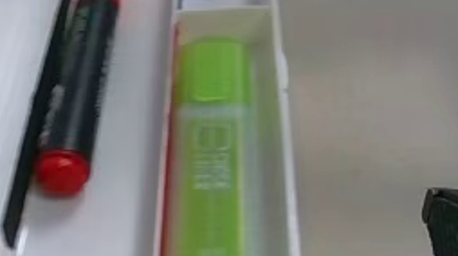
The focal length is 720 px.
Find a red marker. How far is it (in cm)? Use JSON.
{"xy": [74, 110], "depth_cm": 23.4}
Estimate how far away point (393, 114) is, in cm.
23.9
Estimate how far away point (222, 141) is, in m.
0.229
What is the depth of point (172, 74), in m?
0.253
